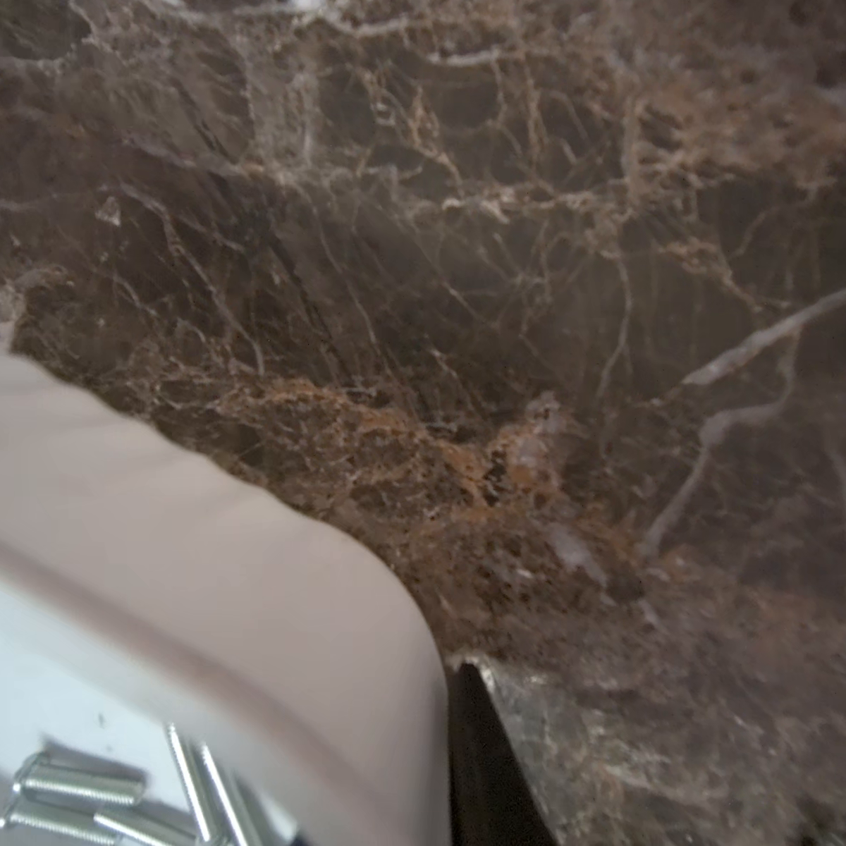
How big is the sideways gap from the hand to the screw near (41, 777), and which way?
10.1 cm to the left, roughly.
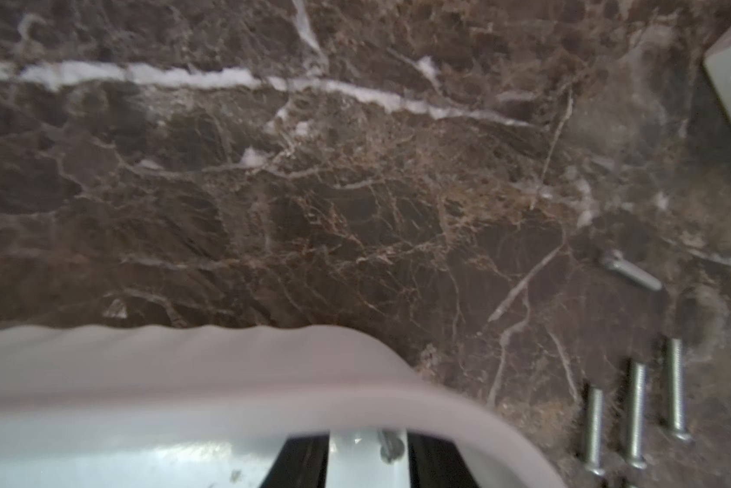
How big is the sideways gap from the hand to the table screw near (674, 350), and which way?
14.4 cm to the right, roughly.
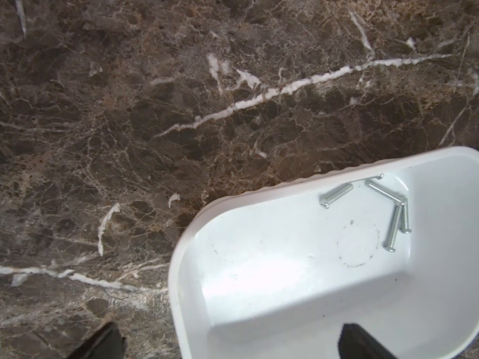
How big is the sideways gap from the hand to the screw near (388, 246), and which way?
15.8 cm to the right, roughly.
